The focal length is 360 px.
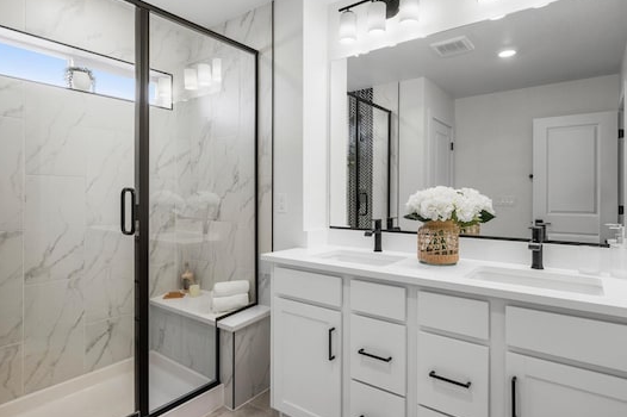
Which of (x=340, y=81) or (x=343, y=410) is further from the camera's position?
(x=340, y=81)

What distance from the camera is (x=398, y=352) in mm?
1522

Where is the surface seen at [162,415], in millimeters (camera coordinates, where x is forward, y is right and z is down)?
(1909, -781, 1068)

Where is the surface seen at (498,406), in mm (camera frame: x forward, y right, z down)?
(1303, 653, 698)

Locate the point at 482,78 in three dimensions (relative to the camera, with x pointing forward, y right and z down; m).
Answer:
(1.89, 0.88, -0.69)

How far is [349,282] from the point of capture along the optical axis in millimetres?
1667

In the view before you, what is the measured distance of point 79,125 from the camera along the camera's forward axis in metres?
2.03

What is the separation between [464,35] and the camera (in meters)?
1.93

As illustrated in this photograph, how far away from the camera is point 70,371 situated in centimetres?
219

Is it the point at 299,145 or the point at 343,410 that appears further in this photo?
the point at 299,145

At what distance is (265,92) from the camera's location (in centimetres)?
247

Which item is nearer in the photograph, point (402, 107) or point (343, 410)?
point (343, 410)

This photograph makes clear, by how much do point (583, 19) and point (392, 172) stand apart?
3.73 ft

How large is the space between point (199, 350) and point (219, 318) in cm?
21

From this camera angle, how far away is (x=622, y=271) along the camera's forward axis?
146cm

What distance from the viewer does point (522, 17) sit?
177cm

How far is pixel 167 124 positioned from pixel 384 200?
133 centimetres

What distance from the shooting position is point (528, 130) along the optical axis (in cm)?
178

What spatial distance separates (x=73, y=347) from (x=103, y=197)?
92cm

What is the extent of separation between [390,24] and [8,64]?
82.1 inches

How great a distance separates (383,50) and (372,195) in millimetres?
897
